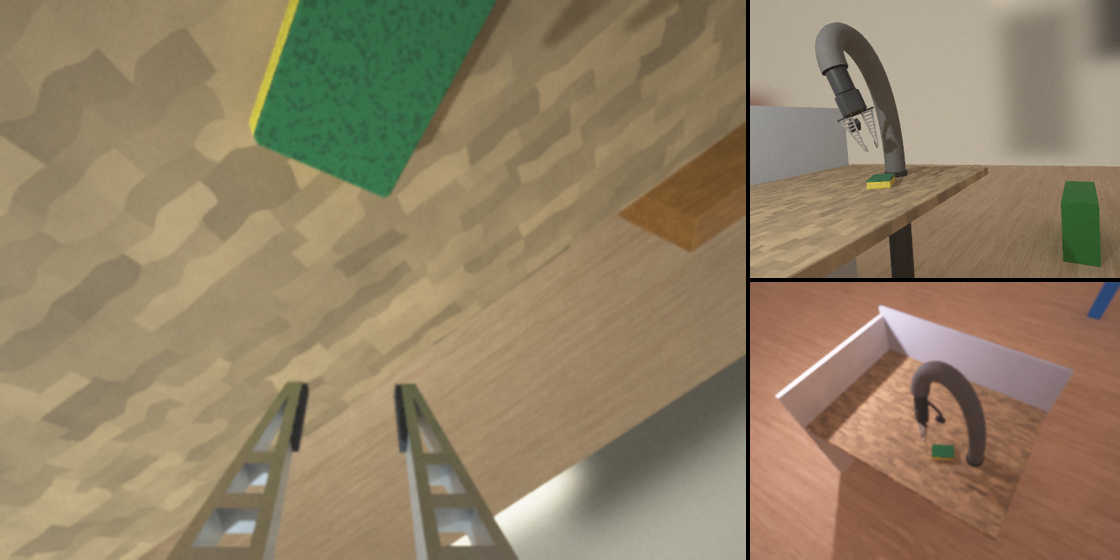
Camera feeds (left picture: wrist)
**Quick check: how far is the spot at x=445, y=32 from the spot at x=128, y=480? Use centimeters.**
38.8 centimeters

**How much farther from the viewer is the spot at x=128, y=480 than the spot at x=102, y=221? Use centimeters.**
11.9 centimeters

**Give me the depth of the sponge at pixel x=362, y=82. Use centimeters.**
14.9 centimeters

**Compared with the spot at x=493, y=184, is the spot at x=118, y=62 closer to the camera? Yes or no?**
Yes

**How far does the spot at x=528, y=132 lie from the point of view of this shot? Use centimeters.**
22.8 centimeters

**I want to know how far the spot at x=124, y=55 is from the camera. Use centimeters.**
13.9 centimeters

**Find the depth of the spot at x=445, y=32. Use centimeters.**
14.9 centimeters

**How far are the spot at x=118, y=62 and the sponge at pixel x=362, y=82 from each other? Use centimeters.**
9.8 centimeters

